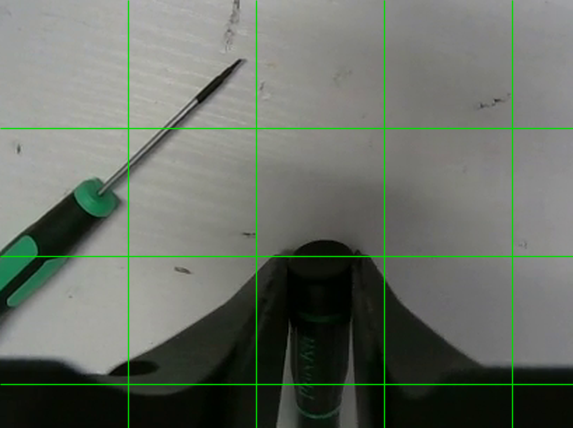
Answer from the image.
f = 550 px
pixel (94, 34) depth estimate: 131 mm
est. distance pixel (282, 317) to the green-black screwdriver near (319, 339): 13 mm
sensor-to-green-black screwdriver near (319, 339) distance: 143 mm
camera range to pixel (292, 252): 149 mm
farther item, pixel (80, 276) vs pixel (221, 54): pixel (80, 276)
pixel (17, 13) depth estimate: 131 mm
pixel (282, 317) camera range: 138 mm
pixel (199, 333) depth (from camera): 93 mm
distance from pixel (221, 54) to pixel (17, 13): 47 mm
